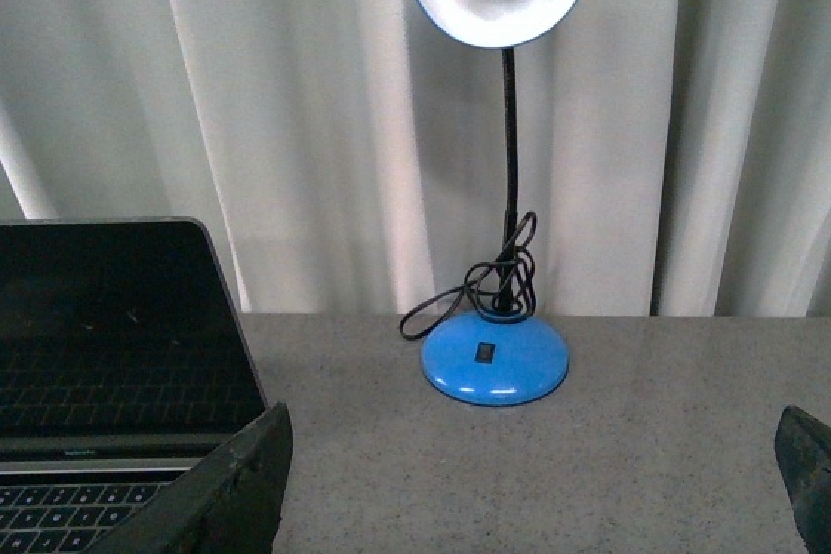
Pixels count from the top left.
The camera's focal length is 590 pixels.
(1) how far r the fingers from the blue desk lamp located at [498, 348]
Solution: approx 43.1cm
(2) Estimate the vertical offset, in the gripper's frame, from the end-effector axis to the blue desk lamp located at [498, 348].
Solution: down by 24.2cm
